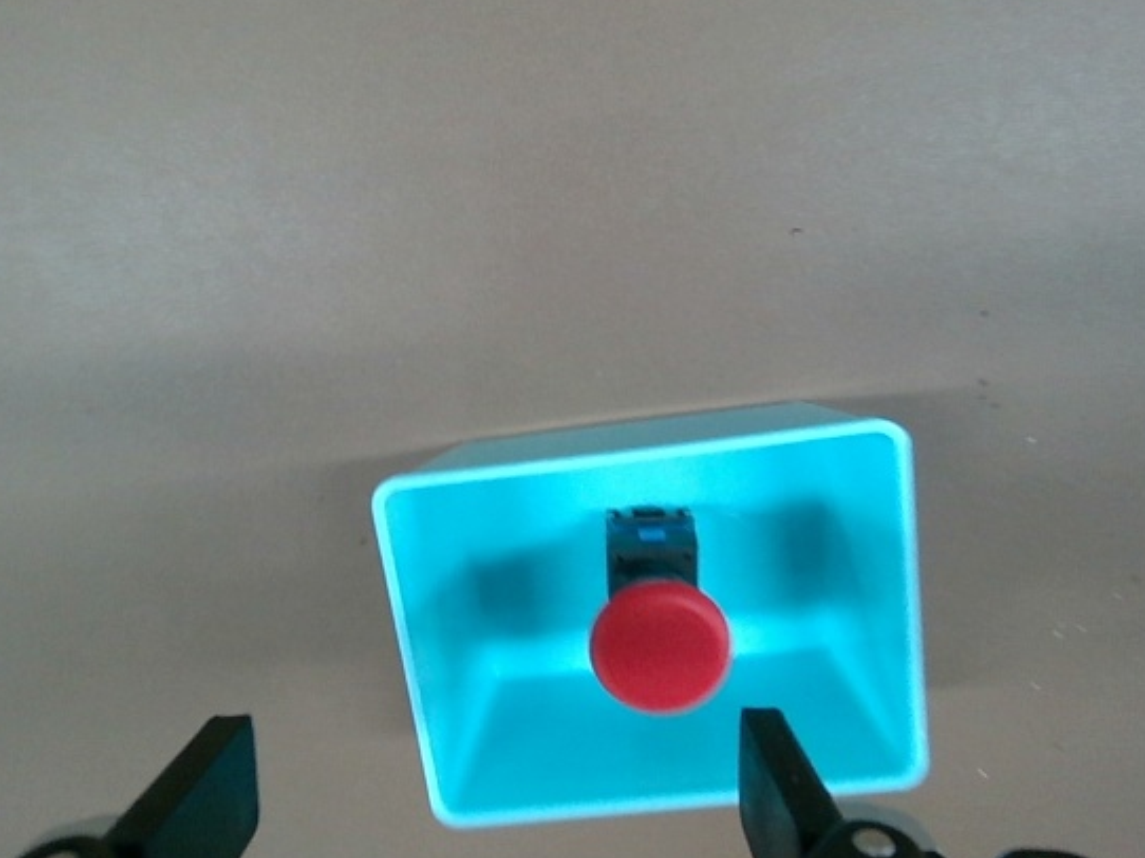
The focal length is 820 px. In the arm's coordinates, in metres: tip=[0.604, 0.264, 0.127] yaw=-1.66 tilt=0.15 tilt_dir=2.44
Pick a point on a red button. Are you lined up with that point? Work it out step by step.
Red button: at (660, 645)
Going straight down, the gripper lands at: (556, 517)
Offset right in the picture ≈ 0.034 m
Offset up in the picture ≈ -0.009 m
Picture right, in the arm's axes = (cos(yaw), sin(yaw)) = (cos(-1.66), sin(-1.66)) = (-0.089, -0.996)
Picture up, in the arm's axes = (-sin(yaw), cos(yaw)) = (0.996, -0.089)
Move = offset right × picture right + offset up × picture up = 0.034 × (-0.089, -0.996) + (-0.009) × (0.996, -0.089) = (-0.012, -0.033) m
New position = tip + move = (0.604, 0.264) + (-0.012, -0.033) = (0.592, 0.231) m
Distance to move = √((-0.012)² + (-0.033)²) = 0.035 m
Lined up (within 0.02 m)? 0.035 ≥ 0.02, so no
